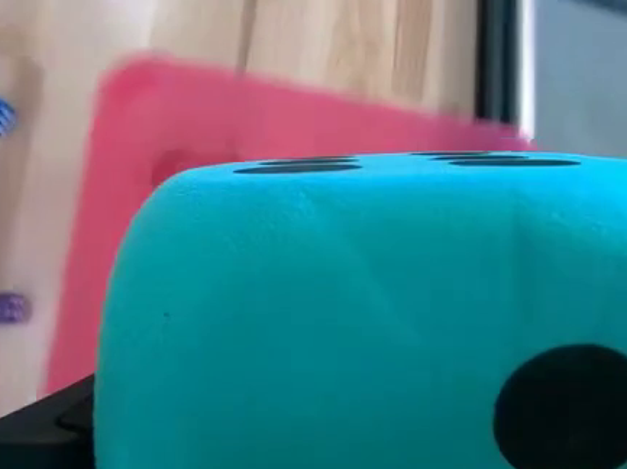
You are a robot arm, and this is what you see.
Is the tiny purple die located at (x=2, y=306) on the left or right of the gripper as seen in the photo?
left
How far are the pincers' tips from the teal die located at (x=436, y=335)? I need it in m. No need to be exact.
0.06 m
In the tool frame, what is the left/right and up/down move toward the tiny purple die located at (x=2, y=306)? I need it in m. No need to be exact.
0.16 m left, 0.03 m down
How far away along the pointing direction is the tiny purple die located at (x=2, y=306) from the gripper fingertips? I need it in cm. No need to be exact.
8 cm
